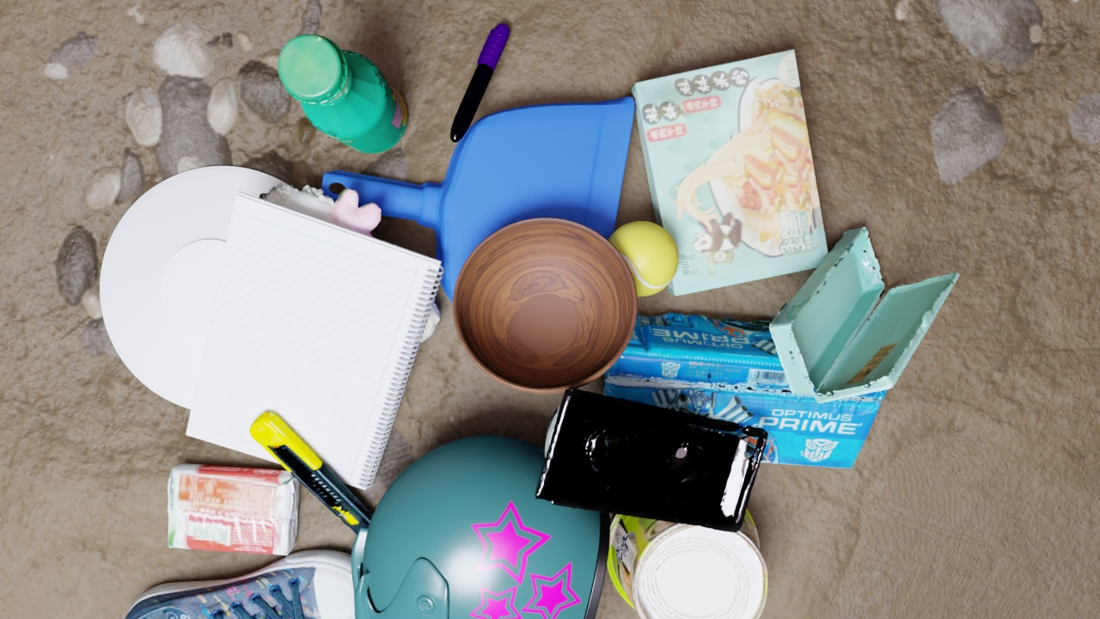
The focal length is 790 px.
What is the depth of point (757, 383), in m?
0.671
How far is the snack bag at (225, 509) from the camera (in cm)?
73.9
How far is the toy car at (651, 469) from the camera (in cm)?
65.0
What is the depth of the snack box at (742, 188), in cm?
71.3
